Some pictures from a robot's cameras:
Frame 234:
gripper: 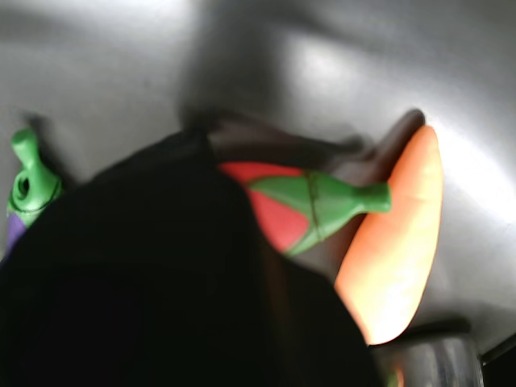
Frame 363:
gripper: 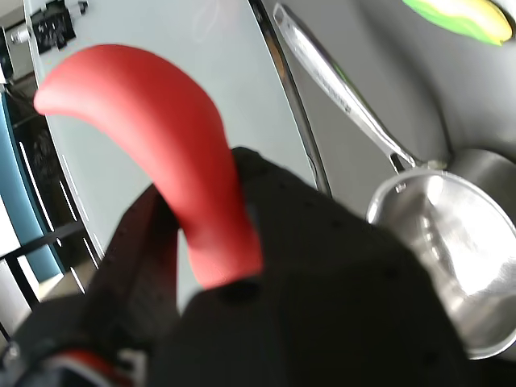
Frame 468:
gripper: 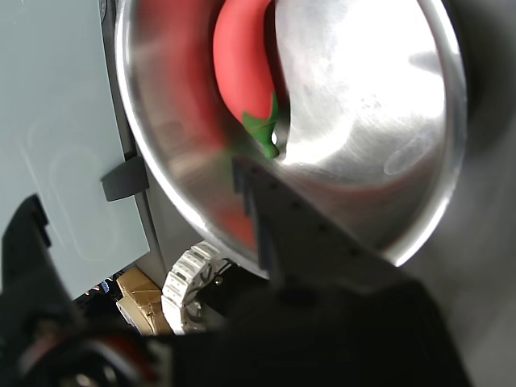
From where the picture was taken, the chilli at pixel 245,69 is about 24.6 cm away.
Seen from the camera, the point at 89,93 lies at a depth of 43.3 cm.
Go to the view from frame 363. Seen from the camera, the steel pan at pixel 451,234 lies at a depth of 36.8 cm.
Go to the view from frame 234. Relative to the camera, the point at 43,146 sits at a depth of 12.8 cm.
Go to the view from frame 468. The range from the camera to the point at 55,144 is 41.9 cm.
